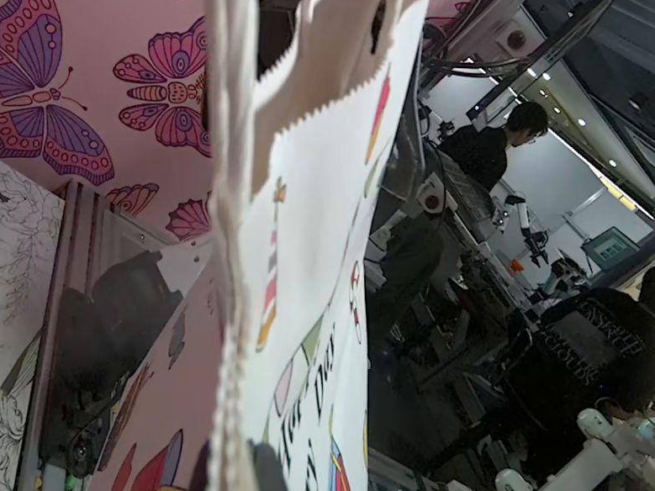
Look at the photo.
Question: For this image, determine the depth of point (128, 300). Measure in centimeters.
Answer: It's about 54.9cm away.

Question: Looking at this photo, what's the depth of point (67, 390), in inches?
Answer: Close to 21.9in.

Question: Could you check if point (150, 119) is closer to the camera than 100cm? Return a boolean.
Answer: true

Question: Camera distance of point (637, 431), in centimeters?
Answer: It's roughly 104.5cm from the lens.

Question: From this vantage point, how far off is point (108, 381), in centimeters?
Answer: Depth: 58.6cm.

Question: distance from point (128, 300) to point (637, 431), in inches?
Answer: About 34.2in, straight-line.

